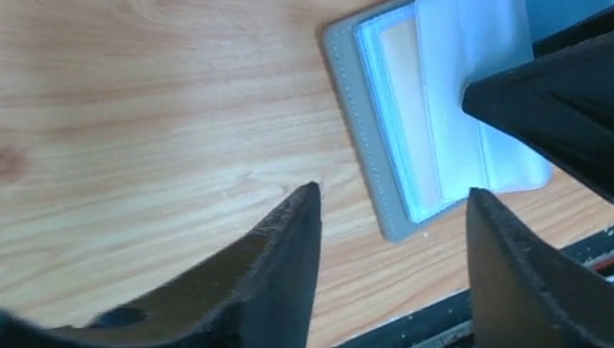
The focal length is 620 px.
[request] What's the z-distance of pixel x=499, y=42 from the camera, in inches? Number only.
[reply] 10.3
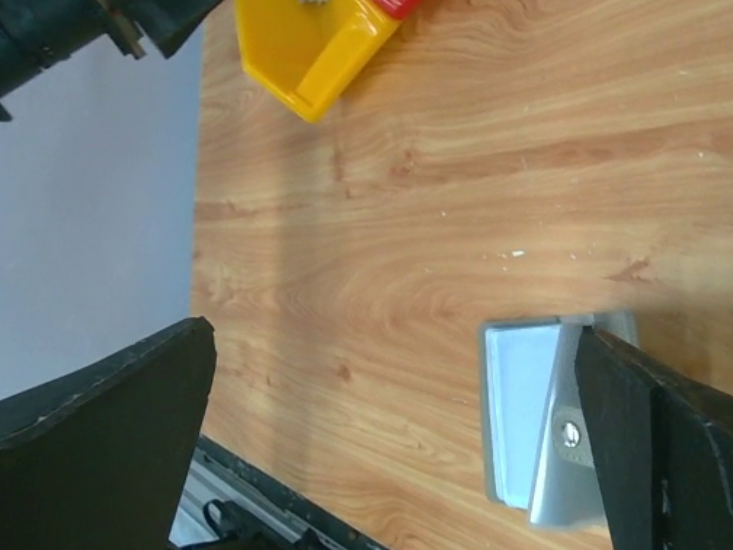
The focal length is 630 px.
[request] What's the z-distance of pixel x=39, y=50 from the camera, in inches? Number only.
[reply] 17.8
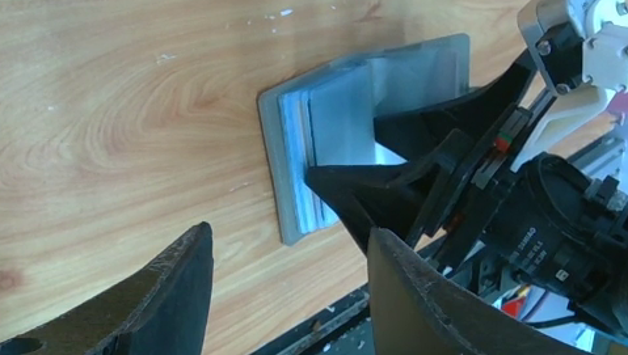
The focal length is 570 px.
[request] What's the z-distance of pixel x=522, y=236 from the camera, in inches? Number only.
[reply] 10.8
